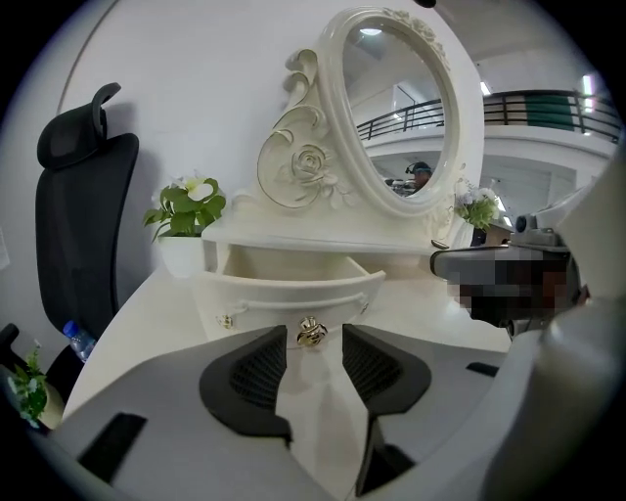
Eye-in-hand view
Estimate the distance from the camera to the spot at pixel column 389, row 279. A rough figure will do. 31 cm
Camera-to-spot at pixel column 423, row 324 range? A rough figure will do. 21 cm
Give me the direct distance from the spot at pixel column 426, row 210 to the spot at pixel column 334, row 167. A rough figure will do. 32 cm
Does the gap between the lens and the spot at pixel column 334, row 167 exceed 10 cm? Yes
